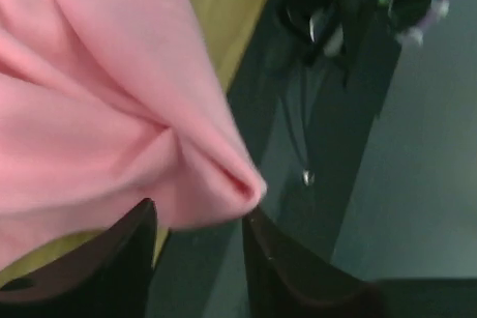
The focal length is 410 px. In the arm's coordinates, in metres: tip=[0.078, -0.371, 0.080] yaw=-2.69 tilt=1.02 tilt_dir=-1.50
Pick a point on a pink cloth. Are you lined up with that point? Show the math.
Pink cloth: at (53, 12)
Spot straight below the gripper: (133, 192)
Gap right in the picture ≈ -0.041 m
Gap up in the picture ≈ 0.083 m
Picture right, in the arm's axes = (cos(yaw), sin(yaw)) = (cos(-2.69), sin(-2.69)) = (-0.900, -0.436)
Picture up, in the arm's axes = (-sin(yaw), cos(yaw)) = (0.436, -0.900)
Move = gap right × picture right + gap up × picture up = -0.041 × (-0.900, -0.436) + 0.083 × (0.436, -0.900) = (0.073, -0.057) m
Target = tip + move = (0.078, -0.371) + (0.073, -0.057) = (0.151, -0.428) m
Length of the move = √(0.073² + (-0.057)²) = 0.093 m
Lined up (within 0.02 m)? 0.093 ≥ 0.02, so no
